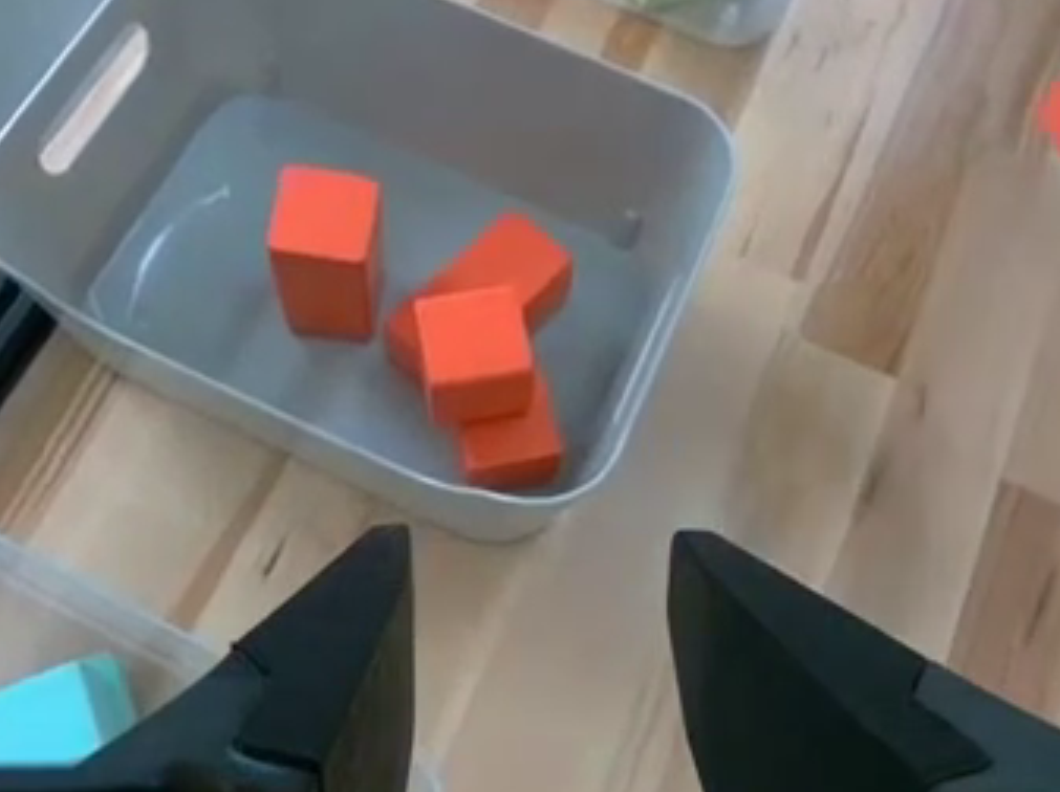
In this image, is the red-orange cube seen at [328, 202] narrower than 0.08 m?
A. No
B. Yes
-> B
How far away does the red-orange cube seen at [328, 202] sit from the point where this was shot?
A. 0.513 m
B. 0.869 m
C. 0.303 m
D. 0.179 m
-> C
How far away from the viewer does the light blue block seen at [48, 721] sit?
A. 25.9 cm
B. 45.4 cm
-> A
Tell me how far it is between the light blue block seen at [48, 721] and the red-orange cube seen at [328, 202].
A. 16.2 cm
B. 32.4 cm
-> A
